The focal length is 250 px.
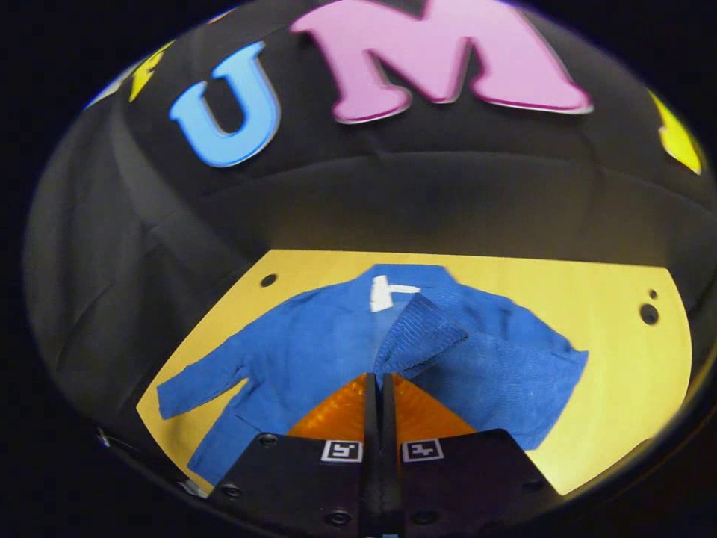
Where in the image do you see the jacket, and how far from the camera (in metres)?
[307, 351], 0.350 metres

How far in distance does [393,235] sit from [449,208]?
139 millimetres

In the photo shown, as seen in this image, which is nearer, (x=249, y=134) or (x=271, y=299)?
(x=249, y=134)

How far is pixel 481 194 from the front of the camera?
1.082 feet

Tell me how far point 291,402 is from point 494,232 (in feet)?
1.50

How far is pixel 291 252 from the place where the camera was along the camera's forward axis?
0.67m

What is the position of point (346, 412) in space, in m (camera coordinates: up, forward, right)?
(-0.070, 0.085, -0.006)

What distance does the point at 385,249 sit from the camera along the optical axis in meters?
0.53

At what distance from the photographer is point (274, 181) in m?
0.47

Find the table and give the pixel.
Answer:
[605, 359]

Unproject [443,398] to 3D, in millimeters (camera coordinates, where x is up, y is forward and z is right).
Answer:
(-124, 164, 70)

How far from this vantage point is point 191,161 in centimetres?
47.4

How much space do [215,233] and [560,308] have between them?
3.220ft

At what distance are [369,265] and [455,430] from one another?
0.46m

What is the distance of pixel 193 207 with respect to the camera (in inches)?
25.64

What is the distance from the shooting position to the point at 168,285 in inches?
26.58

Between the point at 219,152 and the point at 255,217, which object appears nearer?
the point at 219,152

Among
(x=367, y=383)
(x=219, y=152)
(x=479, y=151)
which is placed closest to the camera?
(x=367, y=383)

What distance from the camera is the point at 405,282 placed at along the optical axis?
42.4 centimetres
